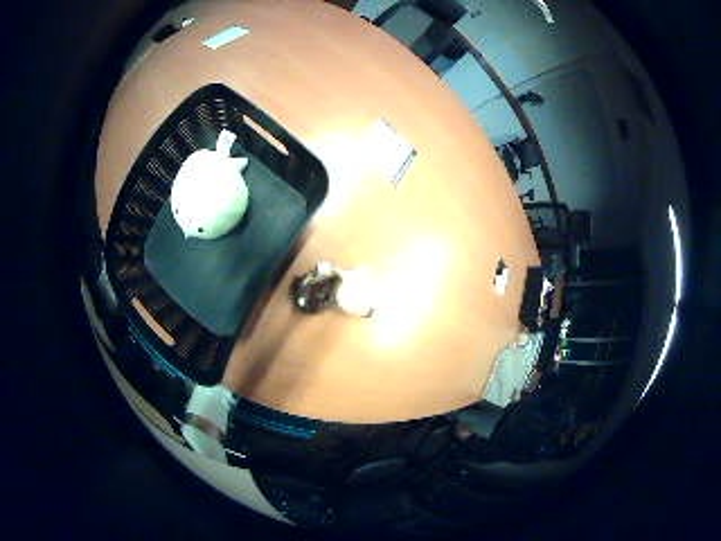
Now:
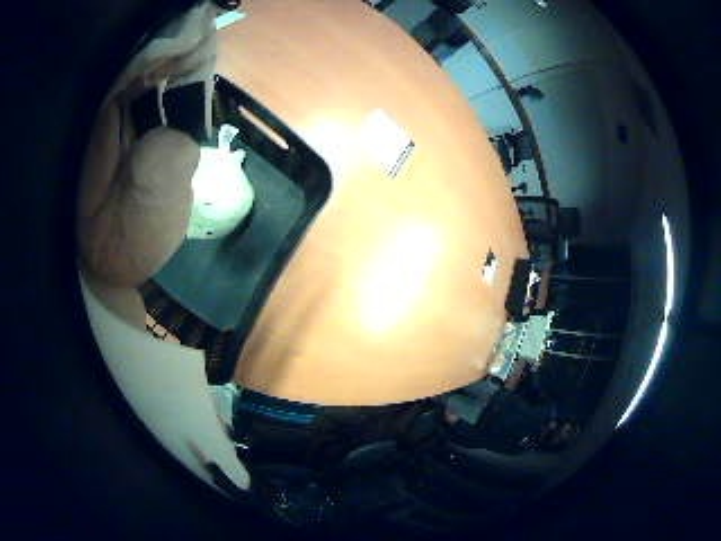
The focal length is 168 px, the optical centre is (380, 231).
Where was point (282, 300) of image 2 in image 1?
[283, 310]
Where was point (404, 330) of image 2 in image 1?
[412, 344]
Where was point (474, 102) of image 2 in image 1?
[476, 113]
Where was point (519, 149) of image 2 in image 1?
[524, 157]
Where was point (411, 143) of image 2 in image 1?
[413, 152]
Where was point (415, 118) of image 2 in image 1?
[417, 128]
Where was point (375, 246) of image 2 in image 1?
[379, 255]
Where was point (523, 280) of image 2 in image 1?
[537, 289]
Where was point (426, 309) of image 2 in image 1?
[436, 323]
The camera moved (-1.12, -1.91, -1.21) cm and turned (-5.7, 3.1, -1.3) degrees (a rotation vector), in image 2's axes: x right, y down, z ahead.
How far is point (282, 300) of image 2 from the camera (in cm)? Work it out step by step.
In image 1: (283, 310)
Lens distortion: too large to triangulate
Depth ≈ 28.7 cm
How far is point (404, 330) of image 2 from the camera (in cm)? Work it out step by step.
In image 1: (412, 344)
Lens distortion: too large to triangulate
Depth ≈ 45.5 cm
